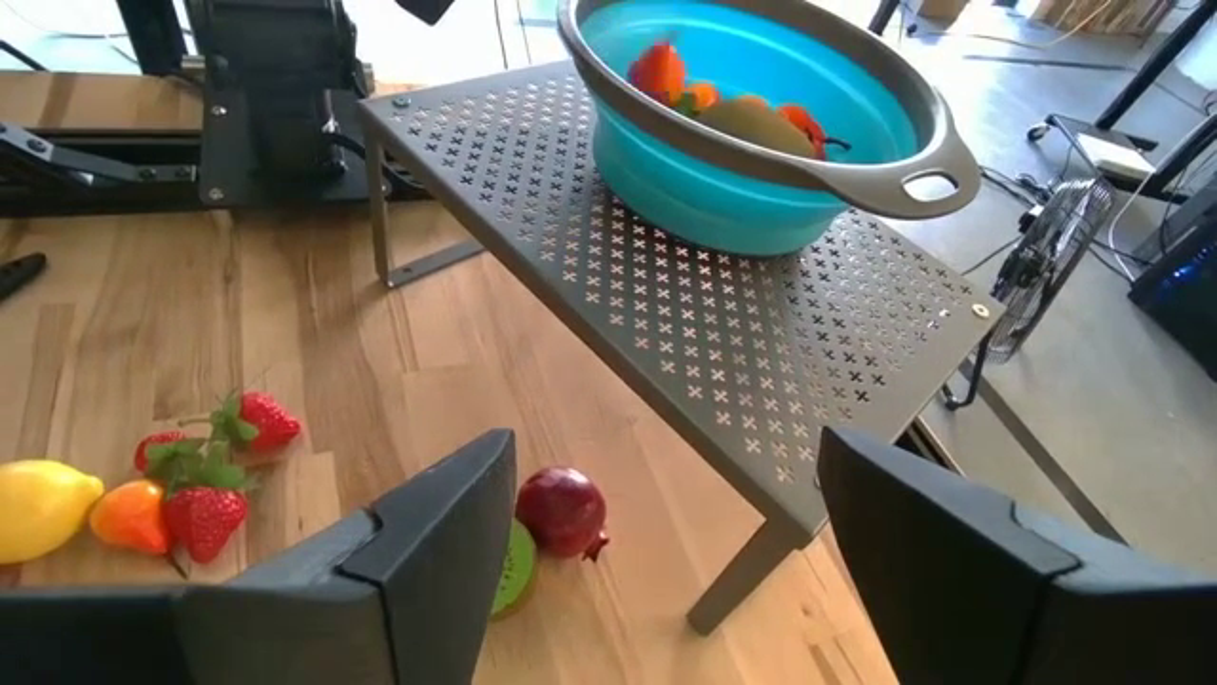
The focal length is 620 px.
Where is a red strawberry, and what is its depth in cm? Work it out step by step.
Position in the image: (204, 510)
Opposite edges: (181, 491), (228, 538)
Span in the image = √((228 − 181)² + (538 − 491)²) = 66 px
Actual span ≈ 3.1 cm
Depth = focal length × actual span ÷ span in the image = 620 × 3.1 ÷ 66 = 29.1 cm
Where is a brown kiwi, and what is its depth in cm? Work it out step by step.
Position in the image: (742, 117)
Opposite edges: (712, 107), (808, 139)
Span in the image = √((808 − 712)² + (139 − 107)²) = 101 px
Actual span ≈ 5.3 cm
Depth = focal length × actual span ÷ span in the image = 620 × 5.3 ÷ 101 = 32.5 cm
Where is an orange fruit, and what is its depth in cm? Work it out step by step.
Position in the image: (124, 516)
Opposite edges: (129, 482), (129, 547)
Span in the image = 547 − 482 = 65 px
Actual span ≈ 2.9 cm
Depth = focal length × actual span ÷ span in the image = 620 × 2.9 ÷ 65 = 27.7 cm
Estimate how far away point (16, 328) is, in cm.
34.9
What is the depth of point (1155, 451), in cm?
178.4
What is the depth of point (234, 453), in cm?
31.4
